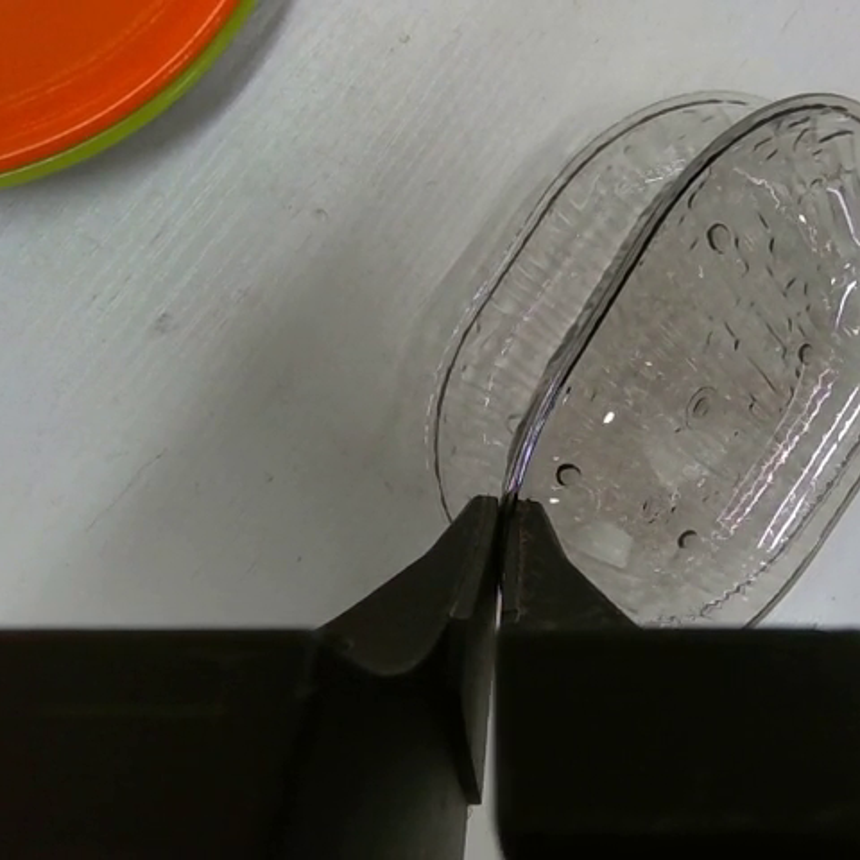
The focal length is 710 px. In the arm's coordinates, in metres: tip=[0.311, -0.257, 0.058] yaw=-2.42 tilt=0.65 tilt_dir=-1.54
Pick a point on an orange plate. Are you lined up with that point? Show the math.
Orange plate: at (61, 67)
Going straight down, the gripper lands at: (439, 441)
Offset right in the picture ≈ -0.066 m
Offset up in the picture ≈ 0.086 m
Picture right, in the arm's axes = (cos(yaw), sin(yaw)) = (cos(-2.42), sin(-2.42)) = (-0.751, -0.661)
Picture up, in the arm's axes = (-sin(yaw), cos(yaw)) = (0.661, -0.751)
Move = offset right × picture right + offset up × picture up = -0.066 × (-0.751, -0.661) + 0.086 × (0.661, -0.751) = (0.106, -0.021) m
Target = tip + move = (0.311, -0.257) + (0.106, -0.021) = (0.417, -0.278) m
Distance to move = √(0.106² + (-0.021)²) = 0.108 m
Lined up (within 0.02 m)? 0.108 ≥ 0.02, so no
